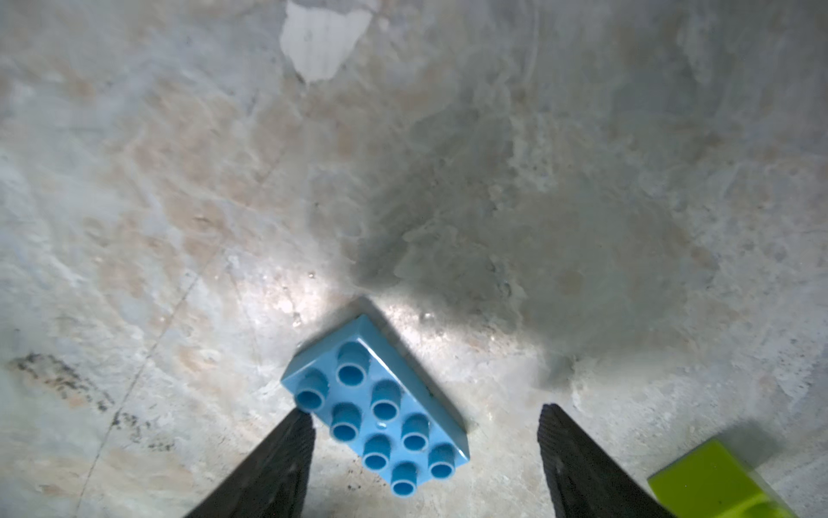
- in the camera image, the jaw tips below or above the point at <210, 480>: above
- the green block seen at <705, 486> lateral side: right
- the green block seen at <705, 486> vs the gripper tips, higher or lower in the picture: lower
